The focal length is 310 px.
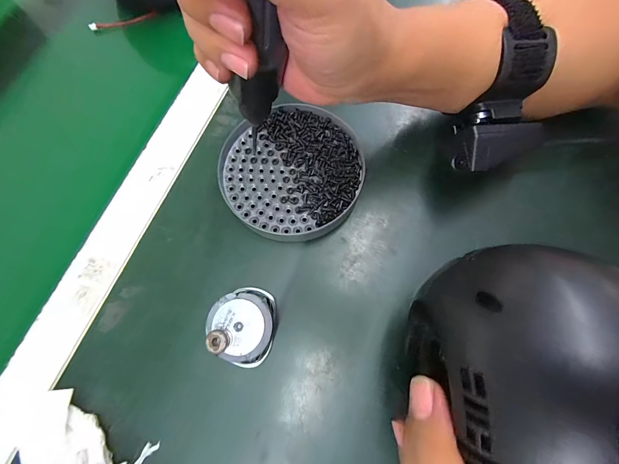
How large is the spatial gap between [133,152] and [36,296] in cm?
26.0

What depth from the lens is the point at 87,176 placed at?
1.634ft

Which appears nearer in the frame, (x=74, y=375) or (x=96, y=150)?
(x=74, y=375)

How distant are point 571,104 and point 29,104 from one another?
0.632 m

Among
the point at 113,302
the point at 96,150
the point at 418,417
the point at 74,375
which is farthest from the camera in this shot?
the point at 96,150

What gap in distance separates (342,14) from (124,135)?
52.7 cm

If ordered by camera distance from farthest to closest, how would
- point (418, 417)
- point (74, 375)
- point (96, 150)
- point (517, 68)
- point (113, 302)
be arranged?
point (96, 150)
point (113, 302)
point (74, 375)
point (517, 68)
point (418, 417)

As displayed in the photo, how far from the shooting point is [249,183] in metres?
0.249

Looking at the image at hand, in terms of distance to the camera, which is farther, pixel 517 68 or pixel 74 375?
pixel 74 375

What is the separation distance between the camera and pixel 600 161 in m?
0.249

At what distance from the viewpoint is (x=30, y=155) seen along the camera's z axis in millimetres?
449

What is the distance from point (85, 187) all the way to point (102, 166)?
43 mm

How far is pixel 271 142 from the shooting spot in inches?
10.22

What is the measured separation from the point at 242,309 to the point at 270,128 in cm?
15.1

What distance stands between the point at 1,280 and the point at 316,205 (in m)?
0.444

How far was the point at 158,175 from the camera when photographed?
266 mm

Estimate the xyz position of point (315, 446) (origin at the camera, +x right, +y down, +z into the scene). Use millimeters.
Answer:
(4, 141, 203)

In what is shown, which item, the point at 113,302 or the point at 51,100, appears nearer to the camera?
the point at 113,302

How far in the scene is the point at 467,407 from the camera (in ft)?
0.352

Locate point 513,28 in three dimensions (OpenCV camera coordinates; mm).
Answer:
(116, -116, 176)

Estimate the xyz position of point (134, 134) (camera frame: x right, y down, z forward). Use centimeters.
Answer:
(-29.8, -16.7, 52.6)

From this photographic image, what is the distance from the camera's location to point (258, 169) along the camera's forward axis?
0.254 m

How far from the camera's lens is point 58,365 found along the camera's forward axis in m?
0.212
